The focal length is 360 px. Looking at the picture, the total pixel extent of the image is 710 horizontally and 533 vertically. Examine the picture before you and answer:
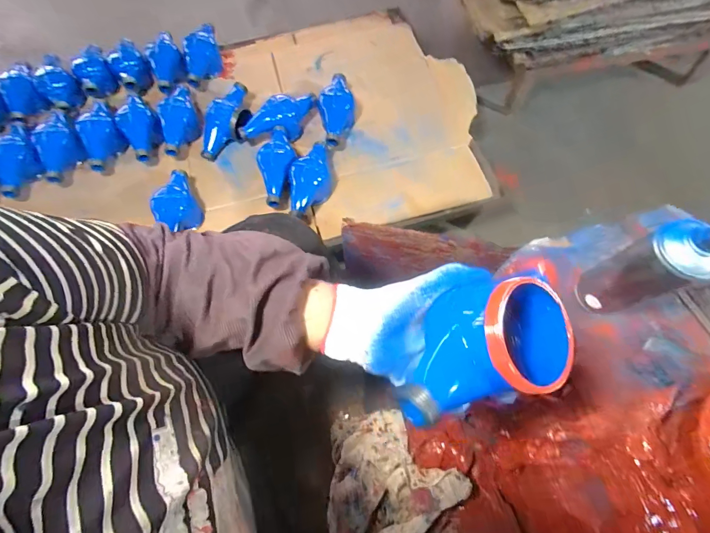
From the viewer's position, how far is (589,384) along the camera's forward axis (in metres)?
0.408

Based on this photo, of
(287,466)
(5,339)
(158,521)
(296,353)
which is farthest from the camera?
(287,466)

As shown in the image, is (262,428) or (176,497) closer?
(176,497)

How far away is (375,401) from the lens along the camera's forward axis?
0.729m

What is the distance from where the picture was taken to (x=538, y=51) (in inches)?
34.68

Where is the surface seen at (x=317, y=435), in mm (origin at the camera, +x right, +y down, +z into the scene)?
(-78, 347, 732)

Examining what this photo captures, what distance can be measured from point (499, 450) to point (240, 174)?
0.734m

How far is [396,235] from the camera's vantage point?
0.605 m

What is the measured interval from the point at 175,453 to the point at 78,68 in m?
1.032

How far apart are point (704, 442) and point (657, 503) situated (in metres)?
0.073

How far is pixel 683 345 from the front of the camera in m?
0.435

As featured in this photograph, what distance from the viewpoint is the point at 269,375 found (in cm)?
77.3

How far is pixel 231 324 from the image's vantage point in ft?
1.012

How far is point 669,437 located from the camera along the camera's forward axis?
383 mm

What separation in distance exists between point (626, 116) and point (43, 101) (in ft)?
5.193

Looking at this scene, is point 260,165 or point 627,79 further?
point 627,79

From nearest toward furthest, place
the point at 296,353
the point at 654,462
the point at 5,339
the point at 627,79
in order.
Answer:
the point at 5,339 → the point at 296,353 → the point at 654,462 → the point at 627,79

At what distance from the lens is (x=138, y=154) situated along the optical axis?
2.566 feet

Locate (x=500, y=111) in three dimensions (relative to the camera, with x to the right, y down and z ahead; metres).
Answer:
(0.424, -0.450, 1.036)

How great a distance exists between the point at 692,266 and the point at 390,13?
0.975 meters

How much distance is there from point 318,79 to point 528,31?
0.504 m

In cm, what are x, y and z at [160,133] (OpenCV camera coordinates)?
(-46.7, -31.9, 85.7)

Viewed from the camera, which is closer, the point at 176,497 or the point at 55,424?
the point at 55,424
